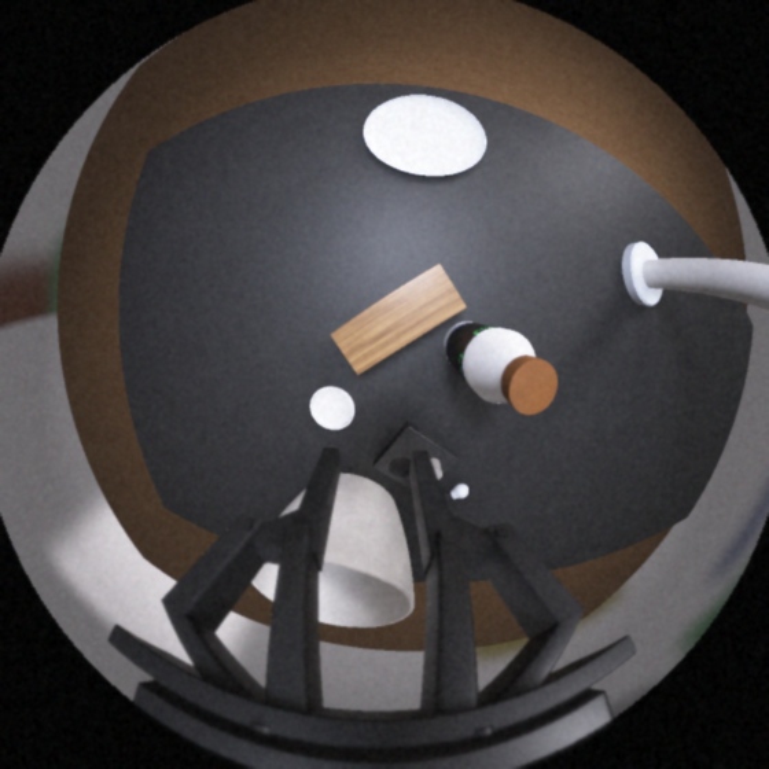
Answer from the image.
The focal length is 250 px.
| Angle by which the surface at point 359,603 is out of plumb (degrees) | 5° |
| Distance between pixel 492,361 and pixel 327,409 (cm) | 19.7 centimeters |
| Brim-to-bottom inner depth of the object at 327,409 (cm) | 0.6 centimeters |
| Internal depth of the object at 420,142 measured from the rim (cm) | 0.7 centimeters |
